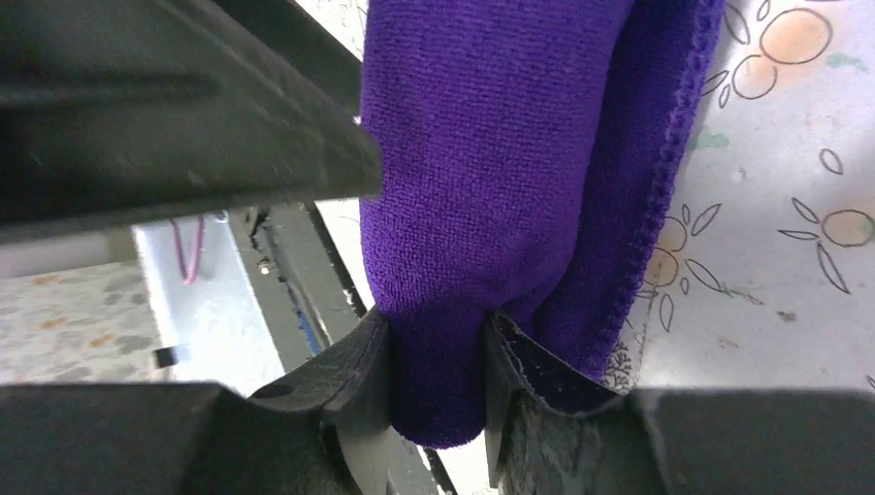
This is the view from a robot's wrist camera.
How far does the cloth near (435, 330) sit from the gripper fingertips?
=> 1.3in.
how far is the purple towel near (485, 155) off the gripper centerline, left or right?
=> Right 0.4in.
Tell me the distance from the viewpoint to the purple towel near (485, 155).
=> 3.9in.
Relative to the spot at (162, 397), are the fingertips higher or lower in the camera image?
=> Higher.
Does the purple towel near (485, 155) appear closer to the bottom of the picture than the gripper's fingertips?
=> No.
